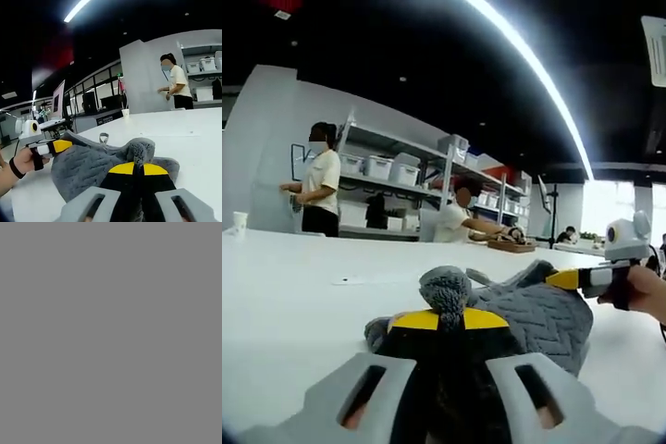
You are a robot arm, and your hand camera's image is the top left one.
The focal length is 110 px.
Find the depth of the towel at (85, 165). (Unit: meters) 0.17
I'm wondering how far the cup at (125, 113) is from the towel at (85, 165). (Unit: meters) 0.82
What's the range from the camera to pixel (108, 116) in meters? 2.50
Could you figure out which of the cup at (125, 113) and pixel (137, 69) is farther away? pixel (137, 69)
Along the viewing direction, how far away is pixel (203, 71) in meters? 1.29
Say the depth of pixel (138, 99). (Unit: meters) 2.65
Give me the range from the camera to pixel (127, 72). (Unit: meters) 2.72
